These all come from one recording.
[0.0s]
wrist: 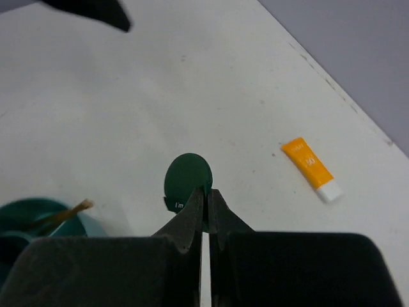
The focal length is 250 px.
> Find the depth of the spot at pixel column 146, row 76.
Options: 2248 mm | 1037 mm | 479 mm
479 mm
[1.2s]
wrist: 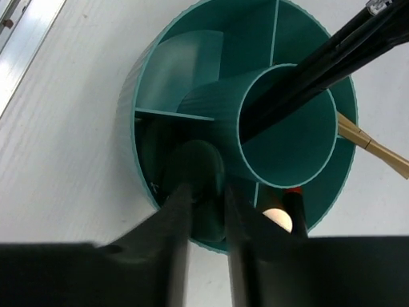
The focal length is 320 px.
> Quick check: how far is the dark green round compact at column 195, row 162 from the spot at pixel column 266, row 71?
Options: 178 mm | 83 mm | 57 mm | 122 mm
57 mm
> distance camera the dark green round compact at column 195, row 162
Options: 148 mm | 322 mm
148 mm
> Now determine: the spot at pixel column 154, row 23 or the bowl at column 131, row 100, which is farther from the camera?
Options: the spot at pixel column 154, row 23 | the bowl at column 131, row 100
the spot at pixel column 154, row 23
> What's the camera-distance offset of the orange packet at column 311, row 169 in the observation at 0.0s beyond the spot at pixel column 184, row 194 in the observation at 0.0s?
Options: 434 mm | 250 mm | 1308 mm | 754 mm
250 mm
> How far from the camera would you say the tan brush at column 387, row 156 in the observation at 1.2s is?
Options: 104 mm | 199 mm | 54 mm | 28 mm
199 mm
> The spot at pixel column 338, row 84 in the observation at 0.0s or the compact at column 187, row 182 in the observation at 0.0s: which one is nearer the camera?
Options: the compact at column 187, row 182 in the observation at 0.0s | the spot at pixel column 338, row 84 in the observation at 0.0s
the compact at column 187, row 182 in the observation at 0.0s
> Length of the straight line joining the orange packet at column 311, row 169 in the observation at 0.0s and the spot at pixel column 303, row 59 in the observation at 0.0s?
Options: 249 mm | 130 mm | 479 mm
249 mm
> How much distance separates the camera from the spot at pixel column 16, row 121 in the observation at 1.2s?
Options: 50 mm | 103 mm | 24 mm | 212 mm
212 mm
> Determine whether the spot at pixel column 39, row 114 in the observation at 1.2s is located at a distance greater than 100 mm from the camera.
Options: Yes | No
Yes
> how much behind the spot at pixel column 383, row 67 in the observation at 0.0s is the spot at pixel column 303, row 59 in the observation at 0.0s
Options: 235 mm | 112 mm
112 mm
